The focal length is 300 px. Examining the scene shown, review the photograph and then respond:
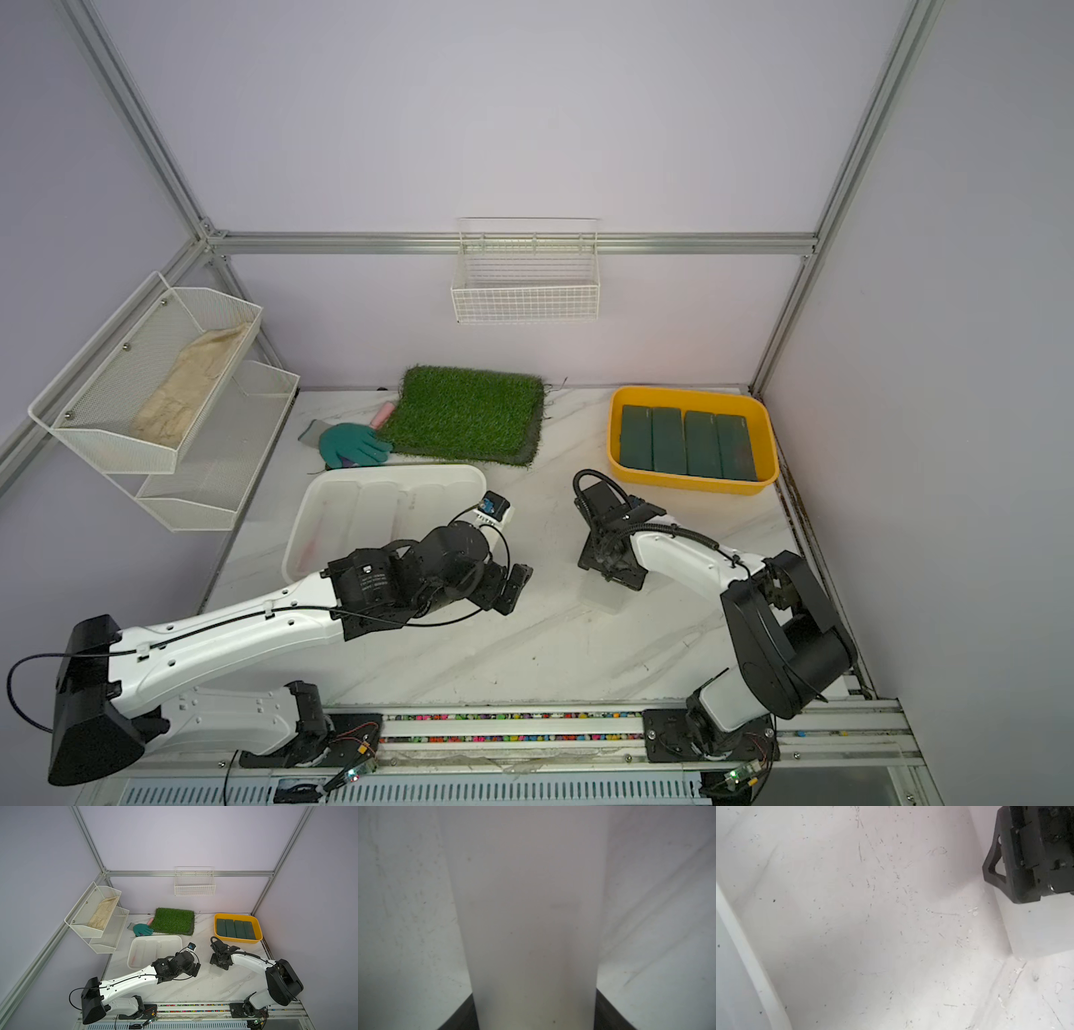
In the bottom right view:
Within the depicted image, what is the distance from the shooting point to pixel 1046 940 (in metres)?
0.27

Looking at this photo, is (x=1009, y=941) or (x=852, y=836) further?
(x=852, y=836)

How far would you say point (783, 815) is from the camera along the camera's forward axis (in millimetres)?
319

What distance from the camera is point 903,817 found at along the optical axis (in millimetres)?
324

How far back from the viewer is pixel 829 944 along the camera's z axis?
286mm

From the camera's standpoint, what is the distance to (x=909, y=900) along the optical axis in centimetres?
29.9

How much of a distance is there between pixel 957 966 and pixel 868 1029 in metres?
0.10

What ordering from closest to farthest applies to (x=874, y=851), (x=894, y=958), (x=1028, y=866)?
(x=1028, y=866), (x=894, y=958), (x=874, y=851)

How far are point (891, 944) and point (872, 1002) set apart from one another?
2.01 inches

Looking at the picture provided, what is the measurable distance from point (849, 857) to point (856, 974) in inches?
4.37

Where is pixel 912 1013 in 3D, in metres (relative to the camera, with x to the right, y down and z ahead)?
(0.017, 0.079, 0.272)

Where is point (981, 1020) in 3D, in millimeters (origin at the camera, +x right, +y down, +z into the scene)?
(79, 85, 272)

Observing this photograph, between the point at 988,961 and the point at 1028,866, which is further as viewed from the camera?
the point at 988,961

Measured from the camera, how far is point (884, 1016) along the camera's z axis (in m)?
0.27

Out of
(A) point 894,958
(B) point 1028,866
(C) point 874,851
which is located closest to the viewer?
(B) point 1028,866

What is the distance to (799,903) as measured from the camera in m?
0.29

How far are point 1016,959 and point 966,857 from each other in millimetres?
110

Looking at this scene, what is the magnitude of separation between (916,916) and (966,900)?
0.05 metres

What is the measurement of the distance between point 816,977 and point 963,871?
6.80 inches

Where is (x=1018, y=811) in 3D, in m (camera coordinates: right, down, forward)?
(0.087, -0.070, 0.203)

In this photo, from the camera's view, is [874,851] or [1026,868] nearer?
[1026,868]

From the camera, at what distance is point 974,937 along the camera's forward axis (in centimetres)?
29.1

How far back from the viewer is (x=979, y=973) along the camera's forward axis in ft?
0.93
